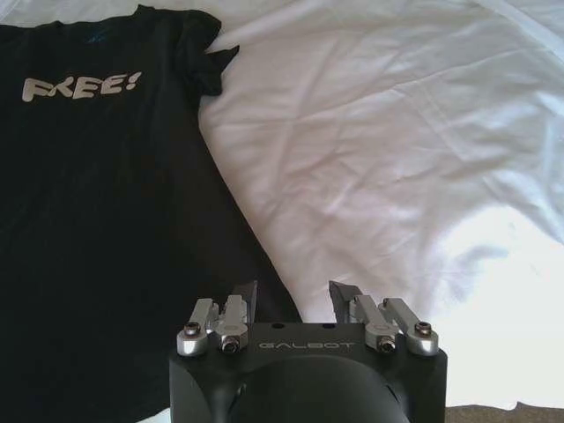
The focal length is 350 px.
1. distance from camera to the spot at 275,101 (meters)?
0.417 m.
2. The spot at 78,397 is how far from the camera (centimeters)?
28.3 cm.
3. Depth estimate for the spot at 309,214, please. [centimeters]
33.2 cm.
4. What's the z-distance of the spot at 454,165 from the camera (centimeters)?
33.8 cm.
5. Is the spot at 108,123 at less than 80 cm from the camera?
Yes.
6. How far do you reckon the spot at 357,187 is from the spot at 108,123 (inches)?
11.9 in.
